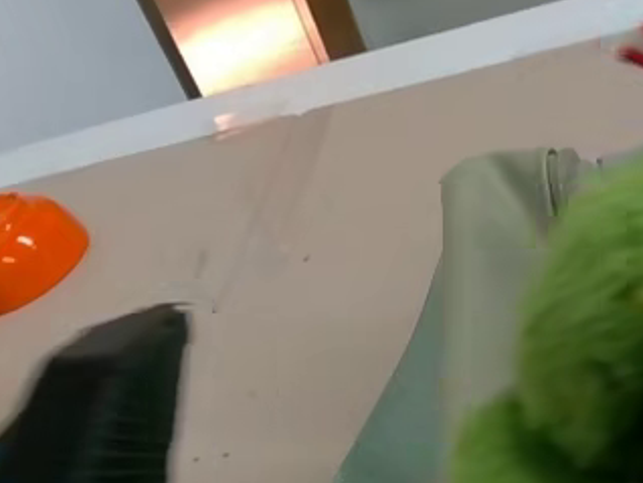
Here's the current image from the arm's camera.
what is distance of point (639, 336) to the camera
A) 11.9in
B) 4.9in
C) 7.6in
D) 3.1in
D) 3.1in
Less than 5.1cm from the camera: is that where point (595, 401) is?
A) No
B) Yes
A) No
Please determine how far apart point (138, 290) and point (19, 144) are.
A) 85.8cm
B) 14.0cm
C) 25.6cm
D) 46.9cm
D) 46.9cm
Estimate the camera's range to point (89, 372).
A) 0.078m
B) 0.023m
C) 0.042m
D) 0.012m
A) 0.078m
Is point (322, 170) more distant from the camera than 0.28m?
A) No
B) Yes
B) Yes
